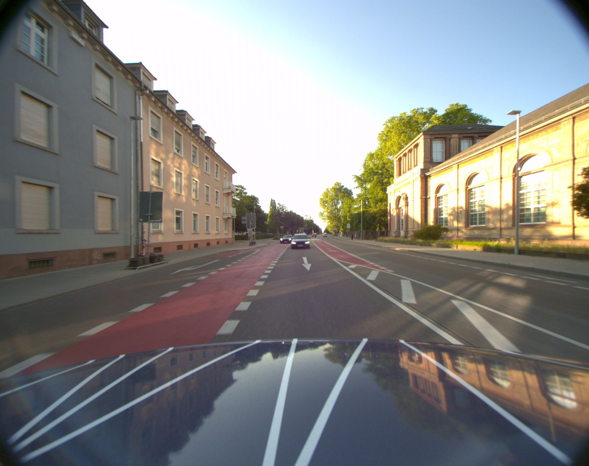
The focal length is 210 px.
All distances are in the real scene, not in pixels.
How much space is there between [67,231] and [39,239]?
1.07 metres

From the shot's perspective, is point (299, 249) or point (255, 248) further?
point (255, 248)

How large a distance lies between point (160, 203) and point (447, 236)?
3026 cm

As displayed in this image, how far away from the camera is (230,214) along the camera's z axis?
28.2 meters

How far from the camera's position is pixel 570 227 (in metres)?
14.4

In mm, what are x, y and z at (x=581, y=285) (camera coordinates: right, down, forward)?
(9409, 1654, 6803)

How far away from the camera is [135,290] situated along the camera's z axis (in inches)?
265

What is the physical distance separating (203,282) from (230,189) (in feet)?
75.3

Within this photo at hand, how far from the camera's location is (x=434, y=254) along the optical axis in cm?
1518

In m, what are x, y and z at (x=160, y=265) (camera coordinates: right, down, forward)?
(-7.25, 1.62, 11.15)

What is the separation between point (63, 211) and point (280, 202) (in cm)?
5038

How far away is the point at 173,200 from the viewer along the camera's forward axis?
1720cm

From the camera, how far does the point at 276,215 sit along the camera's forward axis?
5725cm

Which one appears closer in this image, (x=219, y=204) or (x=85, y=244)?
(x=85, y=244)

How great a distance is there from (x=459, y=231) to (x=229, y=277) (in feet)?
89.0

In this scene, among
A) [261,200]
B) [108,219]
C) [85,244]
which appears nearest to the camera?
[85,244]

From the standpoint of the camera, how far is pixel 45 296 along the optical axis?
239 inches

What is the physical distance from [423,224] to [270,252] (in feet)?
79.0

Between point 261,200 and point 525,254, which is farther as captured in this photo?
point 261,200

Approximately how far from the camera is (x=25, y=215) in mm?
8019

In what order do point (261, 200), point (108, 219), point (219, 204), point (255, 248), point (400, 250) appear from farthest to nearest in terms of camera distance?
point (261, 200), point (219, 204), point (255, 248), point (400, 250), point (108, 219)

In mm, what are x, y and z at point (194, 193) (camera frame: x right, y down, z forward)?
(-10198, -4233, 20896)

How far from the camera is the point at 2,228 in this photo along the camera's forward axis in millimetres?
7254
